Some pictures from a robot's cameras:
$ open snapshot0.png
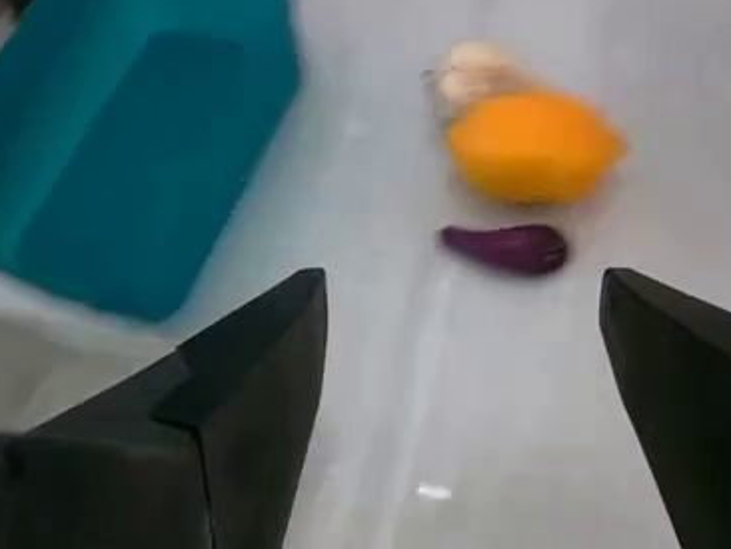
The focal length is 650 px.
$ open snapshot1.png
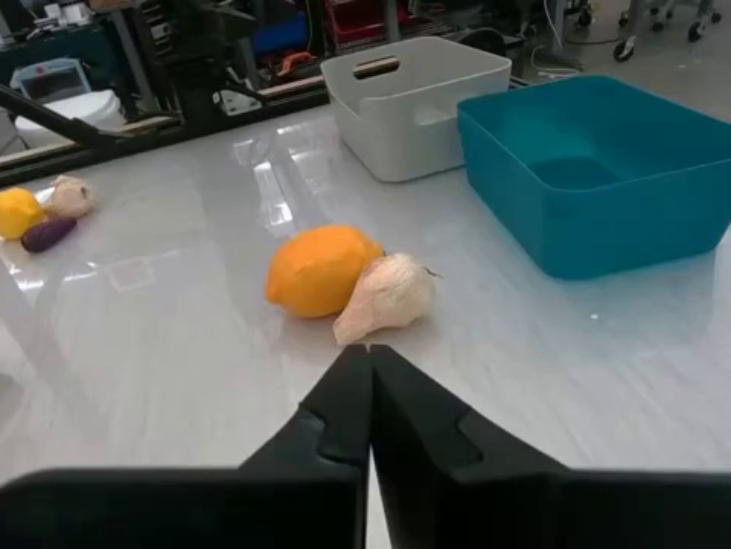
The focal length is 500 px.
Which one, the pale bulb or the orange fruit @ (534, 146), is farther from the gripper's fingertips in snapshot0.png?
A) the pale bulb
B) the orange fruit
A
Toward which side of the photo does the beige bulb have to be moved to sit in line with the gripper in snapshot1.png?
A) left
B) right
A
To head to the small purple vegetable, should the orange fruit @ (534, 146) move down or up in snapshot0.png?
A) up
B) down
B
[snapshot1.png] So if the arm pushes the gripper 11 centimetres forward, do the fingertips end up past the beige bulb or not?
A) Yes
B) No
B
